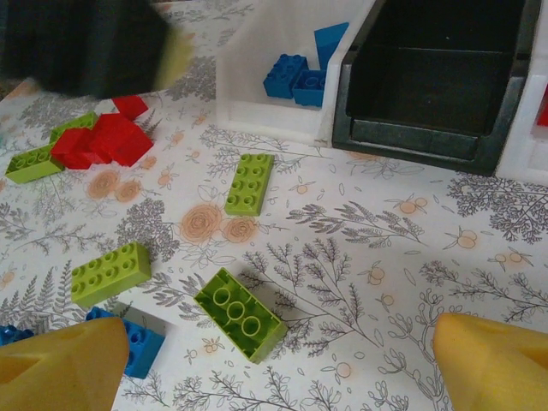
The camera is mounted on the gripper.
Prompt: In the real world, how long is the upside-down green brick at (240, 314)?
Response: approx. 6.6 cm

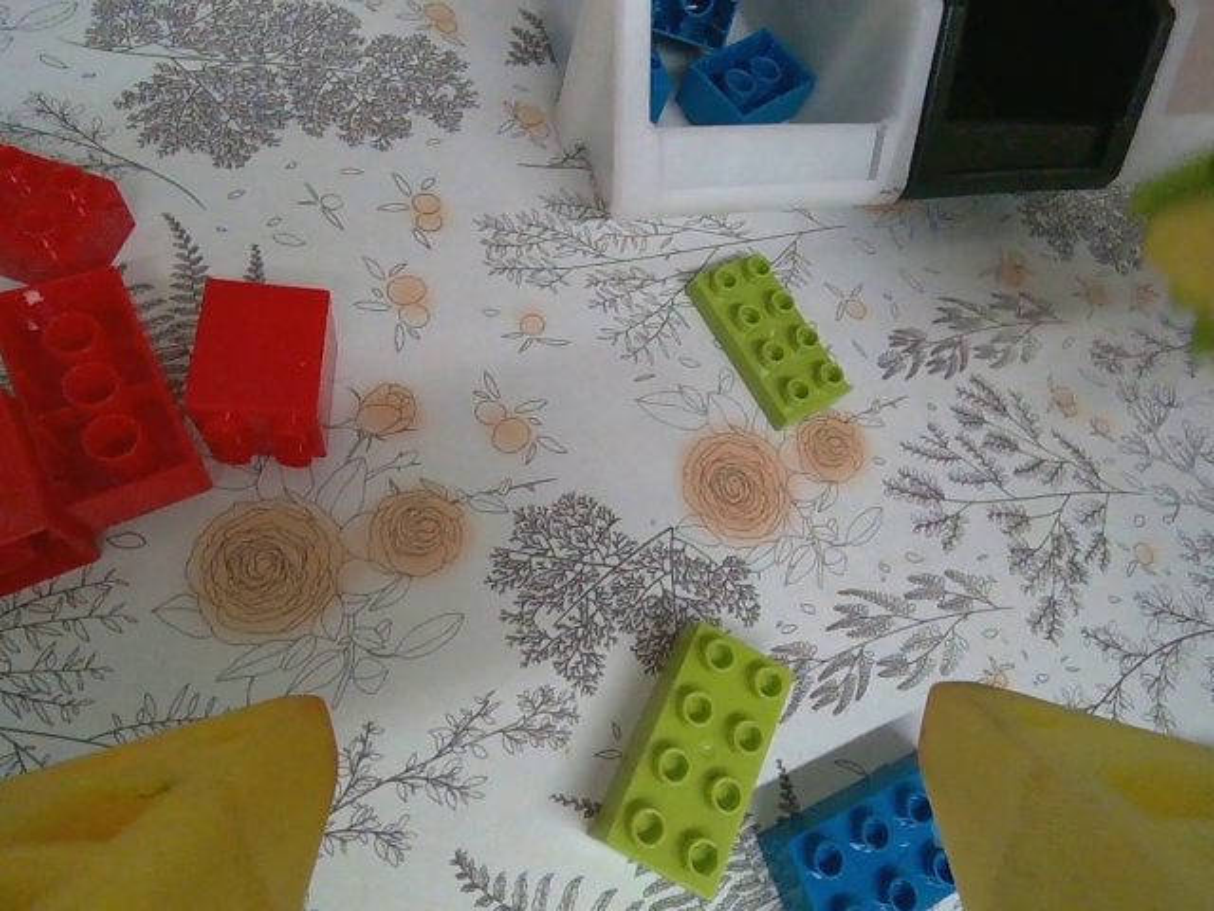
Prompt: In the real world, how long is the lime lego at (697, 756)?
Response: approx. 6.3 cm

